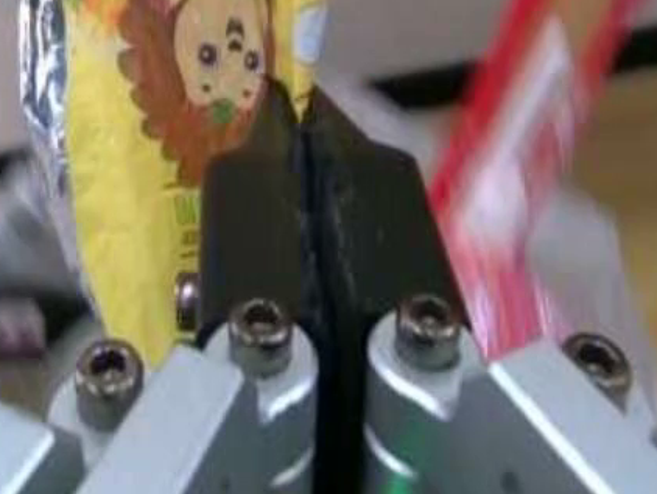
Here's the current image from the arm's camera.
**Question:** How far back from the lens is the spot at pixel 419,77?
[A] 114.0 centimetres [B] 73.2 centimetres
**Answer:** A

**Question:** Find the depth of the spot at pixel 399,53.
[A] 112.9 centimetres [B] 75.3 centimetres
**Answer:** A

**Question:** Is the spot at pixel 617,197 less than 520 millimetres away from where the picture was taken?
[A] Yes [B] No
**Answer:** B

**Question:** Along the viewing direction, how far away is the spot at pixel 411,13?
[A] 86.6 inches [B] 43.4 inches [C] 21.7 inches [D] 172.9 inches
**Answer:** B

